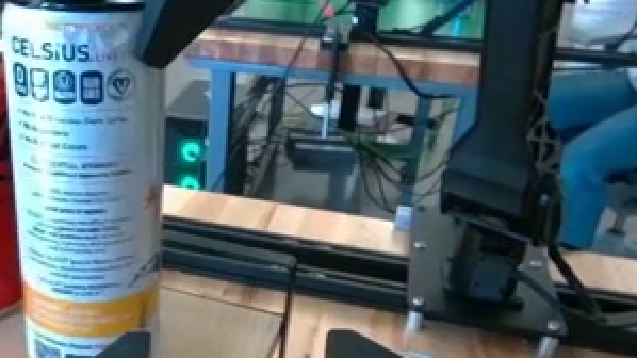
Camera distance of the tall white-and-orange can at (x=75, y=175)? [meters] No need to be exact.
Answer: approx. 0.22 meters
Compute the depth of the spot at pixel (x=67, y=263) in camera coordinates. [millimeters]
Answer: approx. 232 millimeters
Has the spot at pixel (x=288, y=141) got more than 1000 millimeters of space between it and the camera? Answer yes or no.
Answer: yes
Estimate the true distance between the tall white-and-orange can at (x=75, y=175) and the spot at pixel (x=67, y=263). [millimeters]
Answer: approx. 34 millimeters
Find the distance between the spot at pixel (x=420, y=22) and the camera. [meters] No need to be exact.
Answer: approx. 1.86 meters
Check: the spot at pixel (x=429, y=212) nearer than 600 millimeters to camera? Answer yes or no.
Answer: no
